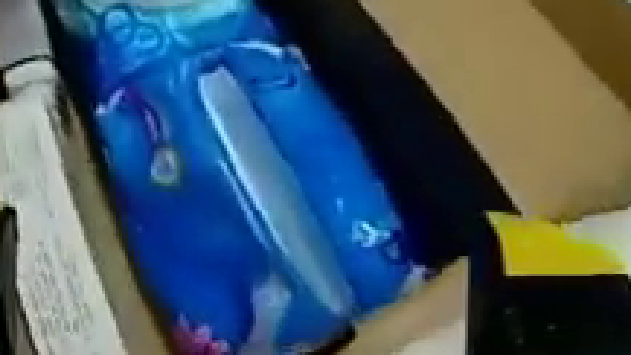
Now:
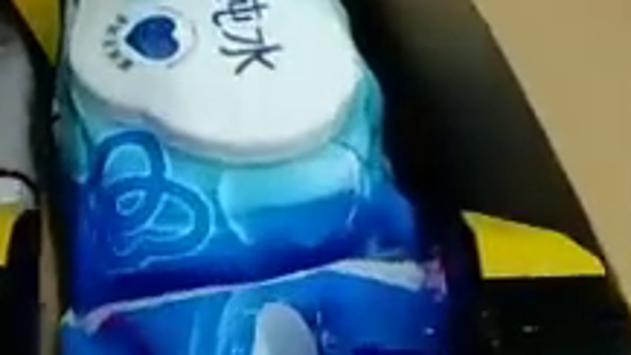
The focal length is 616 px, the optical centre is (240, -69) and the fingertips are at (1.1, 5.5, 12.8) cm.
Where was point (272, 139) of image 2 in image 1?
out of view
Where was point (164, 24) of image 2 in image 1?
out of view
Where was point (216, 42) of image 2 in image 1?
out of view
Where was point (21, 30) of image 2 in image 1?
out of view
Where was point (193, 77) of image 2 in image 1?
out of view
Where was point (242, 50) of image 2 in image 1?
out of view
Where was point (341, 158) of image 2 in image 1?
out of view
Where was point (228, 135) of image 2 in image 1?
out of view
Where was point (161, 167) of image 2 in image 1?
[134, 16]
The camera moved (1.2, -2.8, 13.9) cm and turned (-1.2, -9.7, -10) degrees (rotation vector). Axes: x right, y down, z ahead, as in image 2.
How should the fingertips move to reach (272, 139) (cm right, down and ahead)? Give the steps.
Match in image 1: out of view, so can't triangulate
Depth by eye ~ 13.5 cm
Right of the camera ~ 0.7 cm
Down from the camera ~ 4.8 cm
From the fingertips = (right, down, depth) - fingertips = (0.7, 4.8, 13.5) - (1.1, 5.5, 12.8) = (-0.4, -0.7, 0.7) cm
If I closed now, would that point be between the fingertips? maybe
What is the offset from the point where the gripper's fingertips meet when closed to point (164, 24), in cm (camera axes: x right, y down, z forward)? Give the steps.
Match in image 1: out of view, so can't triangulate
Depth by eye ~ 16.2 cm
Right of the camera = (x - centre x) * depth / focal length = (164 - 240) * 16.2 / 616 = -2.0 cm
Down from the camera = (y - centre y) * depth / focal length = (24 - (-69)) * 16.2 / 616 = 2.4 cm
From the fingertips = (right, down, depth) - fingertips = (-2.0, 2.4, 16.2) - (1.1, 5.5, 12.8) = (-3.1, -3.1, 3.4) cm
If I closed now, would that point be between the fingertips? no
